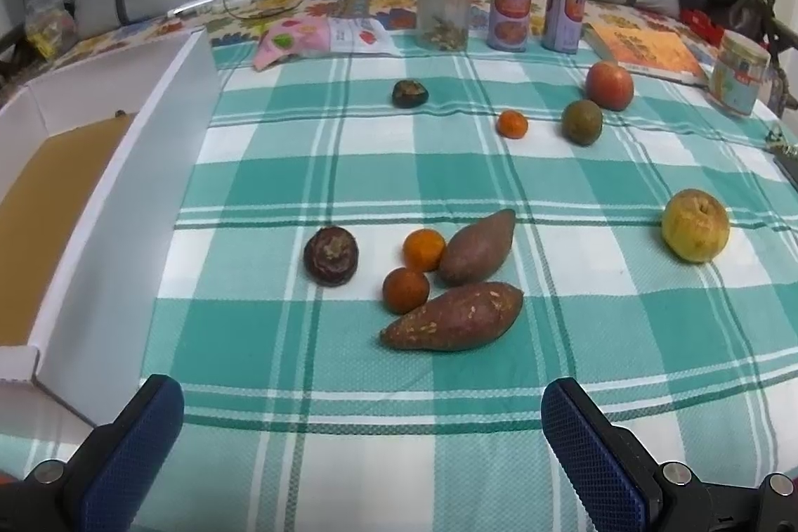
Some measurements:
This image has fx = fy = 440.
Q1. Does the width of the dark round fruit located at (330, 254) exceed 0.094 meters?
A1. no

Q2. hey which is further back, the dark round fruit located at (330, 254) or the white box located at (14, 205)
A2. white box

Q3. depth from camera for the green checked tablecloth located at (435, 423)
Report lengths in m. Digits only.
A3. 0.241

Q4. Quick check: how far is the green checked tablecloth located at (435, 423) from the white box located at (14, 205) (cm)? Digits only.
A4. 54.0

